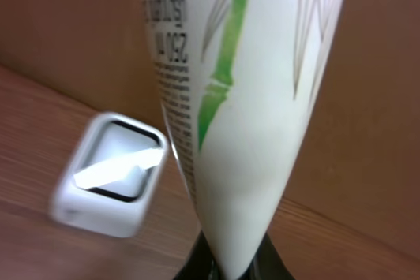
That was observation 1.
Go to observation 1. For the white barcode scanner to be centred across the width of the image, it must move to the right.
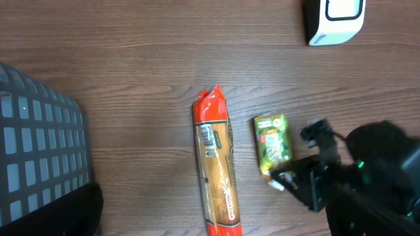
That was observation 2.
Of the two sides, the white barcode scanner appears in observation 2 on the right.
